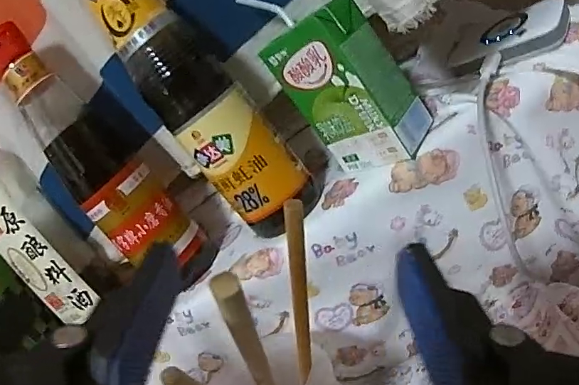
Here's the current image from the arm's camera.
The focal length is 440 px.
[request] Looking at the green drink carton near (332, 64), how wide is it?
[reply] 7.0 centimeters
[request] What is the longest measurement of the green drink carton near (332, 64)?
[reply] 10.7 centimeters
